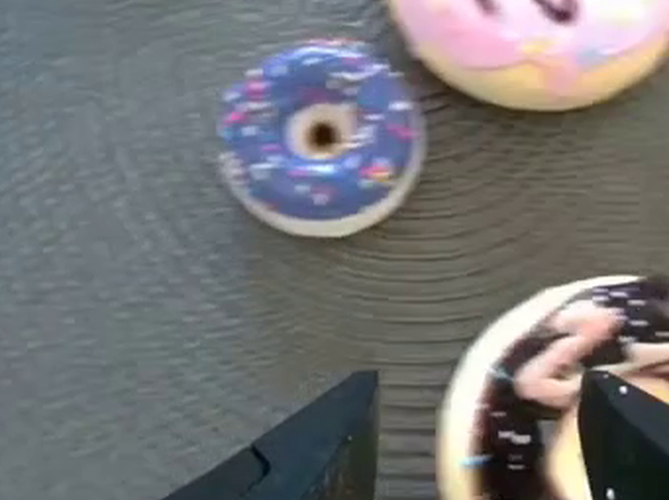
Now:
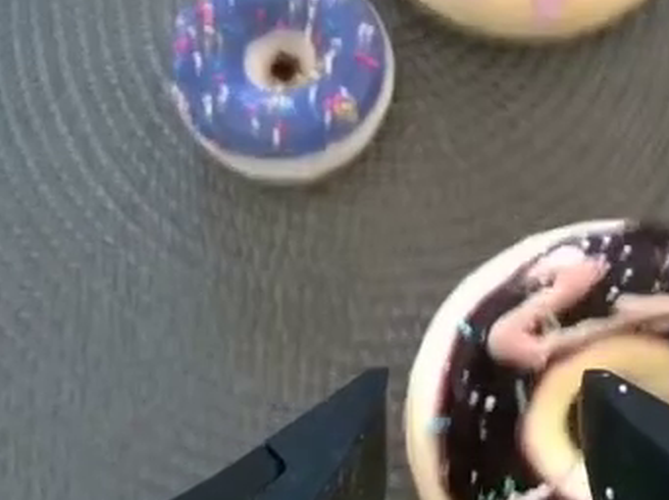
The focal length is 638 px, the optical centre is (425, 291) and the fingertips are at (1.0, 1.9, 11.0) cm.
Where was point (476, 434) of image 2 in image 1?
[505, 467]
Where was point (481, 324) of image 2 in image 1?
[509, 369]
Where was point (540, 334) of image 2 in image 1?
[563, 377]
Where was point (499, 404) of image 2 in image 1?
[529, 442]
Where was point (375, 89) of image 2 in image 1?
[406, 157]
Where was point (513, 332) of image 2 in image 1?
[538, 376]
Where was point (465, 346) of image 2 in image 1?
[496, 388]
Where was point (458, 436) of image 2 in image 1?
[496, 469]
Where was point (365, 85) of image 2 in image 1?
[397, 153]
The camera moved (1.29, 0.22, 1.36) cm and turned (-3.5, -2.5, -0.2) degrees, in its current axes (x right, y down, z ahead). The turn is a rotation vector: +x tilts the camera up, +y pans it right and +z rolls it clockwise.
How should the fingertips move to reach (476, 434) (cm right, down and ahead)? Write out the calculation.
Match in image 1: (505, 467)
Lens distortion: small
With the camera's turn undone = (505, 467) rotated by (3.5, 2.5, 0.2) degrees = (532, 427)
Disparity in x = 532 - 476 = 56 px
Pixels from centre = 532 - 425 = 107 px
Depth = (focal length * move right - pixels from centre * move ahead) / disparity = (638 * 1.29 - 107 * 1.36) / 56 = (823.02 - 145.52) / 56 = 677.5 / 56 = 12.1 cm
Right of the camera = (x - centre x) * depth / focal length = (476 - 425) * 12.1 / 638 = 1.0 cm
Down from the camera = (y - centre y) * depth / focal length = (434 - 291) * 12.1 / 638 = 2.7 cm
From the fingertips = (right, down, depth) - fingertips = (1.0, 2.7, 12.1) - (1.0, 1.9, 11.0) = (0.0, 0.8, 1.1) cm
Is that point where the fingertips would close? maybe
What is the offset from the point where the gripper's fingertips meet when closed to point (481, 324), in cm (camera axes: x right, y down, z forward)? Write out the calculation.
Match in image 1: (509, 369)
Lens distortion: small
With the camera's turn undone = (509, 369) rotated by (3.5, 2.5, 0.2) degrees = (537, 330)
Disparity in x = 537 - 481 = 56 px
Pixels from centre = 537 - 425 = 112 px
Depth = (focal length * move right - pixels from centre * move ahead) / disparity = (638 * 1.29 - 112 * 1.36) / 56 = (823.02 - 152.32) / 56 = 670.7 / 56 = 12.0 cm
Right of the camera = (x - centre x) * depth / focal length = (481 - 425) * 12.0 / 638 = 1.1 cm
Down from the camera = (y - centre y) * depth / focal length = (324 - 291) * 12.0 / 638 = 0.6 cm
From the fingertips = (right, down, depth) - fingertips = (1.1, 0.6, 12.0) - (1.0, 1.9, 11.0) = (0.1, -1.3, 1.0) cm
Is that point where the fingertips would close? maybe
